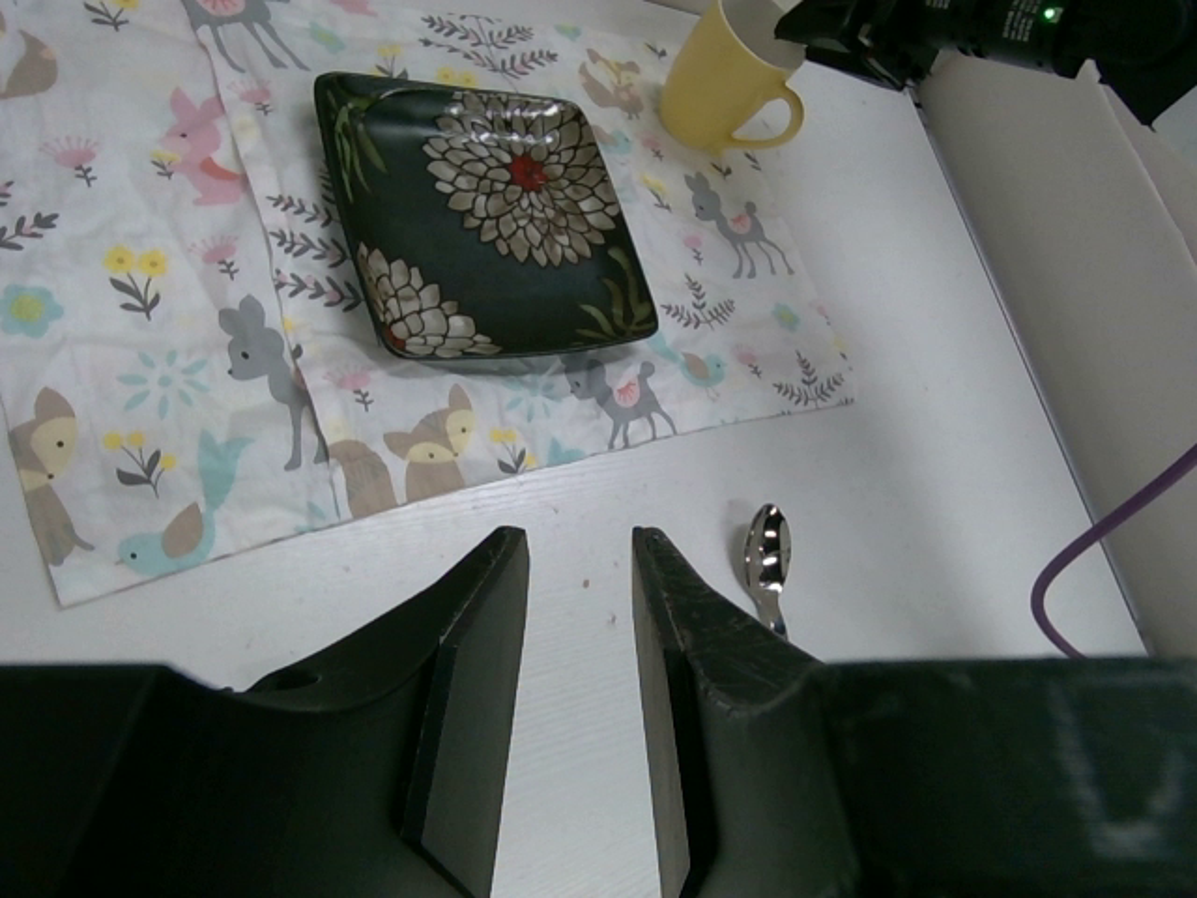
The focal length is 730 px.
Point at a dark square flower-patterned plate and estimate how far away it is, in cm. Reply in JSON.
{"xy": [483, 214], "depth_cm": 47.1}
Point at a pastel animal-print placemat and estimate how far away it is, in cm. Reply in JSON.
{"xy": [152, 358], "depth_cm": 35.3}
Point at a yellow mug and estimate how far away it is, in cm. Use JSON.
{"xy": [721, 79], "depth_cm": 53.8}
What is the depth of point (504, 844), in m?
0.360
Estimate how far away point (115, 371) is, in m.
0.344
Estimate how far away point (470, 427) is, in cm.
42.0
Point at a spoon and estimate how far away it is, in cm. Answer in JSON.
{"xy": [765, 550], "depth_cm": 47.4}
